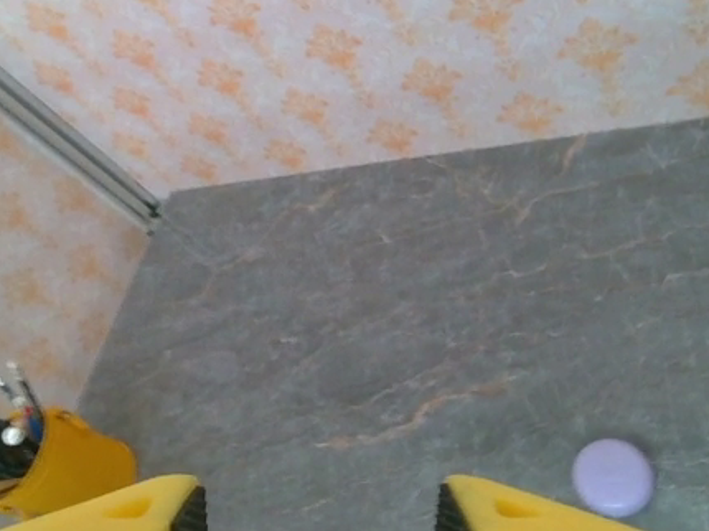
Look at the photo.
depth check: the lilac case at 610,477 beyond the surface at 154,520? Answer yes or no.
yes
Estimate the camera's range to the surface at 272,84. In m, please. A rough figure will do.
~0.65 m
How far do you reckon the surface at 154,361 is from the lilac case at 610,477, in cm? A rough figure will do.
~50 cm
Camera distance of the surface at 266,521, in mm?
~554 mm
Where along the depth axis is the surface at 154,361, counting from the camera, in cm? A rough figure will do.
~73 cm
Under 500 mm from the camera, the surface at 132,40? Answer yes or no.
no
